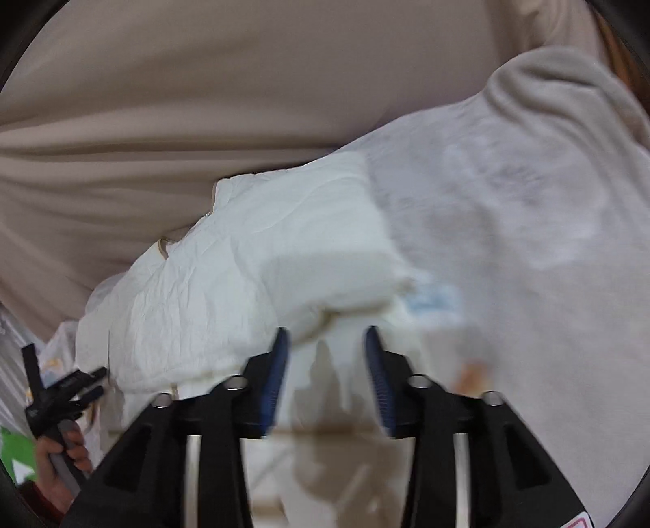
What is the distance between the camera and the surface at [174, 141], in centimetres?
Relative to the camera, the surface at [174, 141] sits at a depth of 26.7 centimetres.
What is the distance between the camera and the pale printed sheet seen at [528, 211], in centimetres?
Relative to the camera, the pale printed sheet seen at [528, 211] sits at a depth of 14.8 centimetres.
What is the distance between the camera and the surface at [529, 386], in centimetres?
Relative to the camera, the surface at [529, 386] sits at a depth of 10.0 centimetres.
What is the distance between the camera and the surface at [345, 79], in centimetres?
Relative to the camera, the surface at [345, 79] sits at a depth of 26.1 centimetres.
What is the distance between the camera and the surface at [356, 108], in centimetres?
Relative to the camera, the surface at [356, 108] sits at a depth of 30.0 centimetres.
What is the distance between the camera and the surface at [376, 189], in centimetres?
Relative to the camera, the surface at [376, 189] sits at a depth of 22.8 centimetres.
